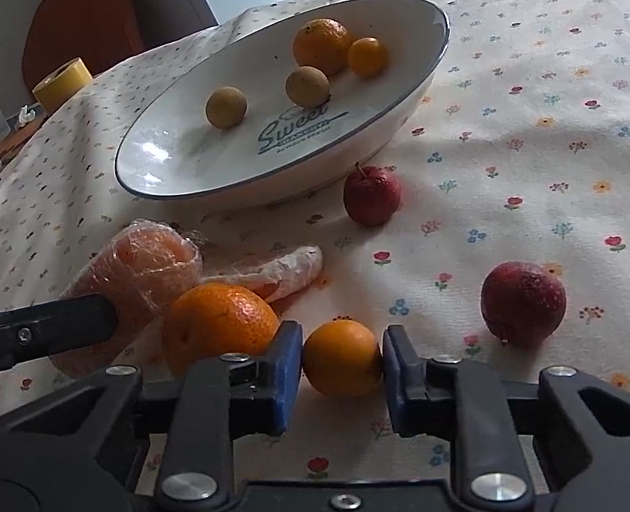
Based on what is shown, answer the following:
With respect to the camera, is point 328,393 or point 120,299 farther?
point 120,299

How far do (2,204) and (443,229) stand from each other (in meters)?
0.434

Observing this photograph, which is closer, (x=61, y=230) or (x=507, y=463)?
(x=507, y=463)

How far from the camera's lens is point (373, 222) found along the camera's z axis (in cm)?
21.6

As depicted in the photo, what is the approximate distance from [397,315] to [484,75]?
0.532 ft

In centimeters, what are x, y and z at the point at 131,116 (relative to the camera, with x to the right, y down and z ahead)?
(-17.3, -12.7, 45.9)

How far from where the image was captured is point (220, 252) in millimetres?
238

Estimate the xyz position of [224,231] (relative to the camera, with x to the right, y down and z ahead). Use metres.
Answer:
(-0.044, -0.012, 0.257)

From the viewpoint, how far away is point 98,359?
199 mm

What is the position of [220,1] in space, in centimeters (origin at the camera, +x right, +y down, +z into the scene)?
(-21.1, -54.0, 102.4)

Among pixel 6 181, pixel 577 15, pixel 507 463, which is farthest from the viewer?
pixel 6 181

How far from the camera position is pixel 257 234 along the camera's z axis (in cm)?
24.6

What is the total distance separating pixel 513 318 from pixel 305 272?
0.087m

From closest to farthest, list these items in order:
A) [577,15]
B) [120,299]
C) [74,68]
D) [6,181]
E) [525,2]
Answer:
[120,299]
[577,15]
[525,2]
[6,181]
[74,68]

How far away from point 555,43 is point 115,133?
1.175ft

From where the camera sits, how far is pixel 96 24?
43.21 inches

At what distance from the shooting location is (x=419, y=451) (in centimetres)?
14.2

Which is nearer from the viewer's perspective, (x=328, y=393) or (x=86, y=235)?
(x=328, y=393)

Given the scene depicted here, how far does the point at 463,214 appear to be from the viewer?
7.96 inches

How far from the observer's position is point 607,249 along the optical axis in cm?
16.0

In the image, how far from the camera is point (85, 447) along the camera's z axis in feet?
0.216

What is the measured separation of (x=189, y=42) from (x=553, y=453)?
61.5 cm

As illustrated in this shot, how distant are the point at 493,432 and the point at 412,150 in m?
0.192
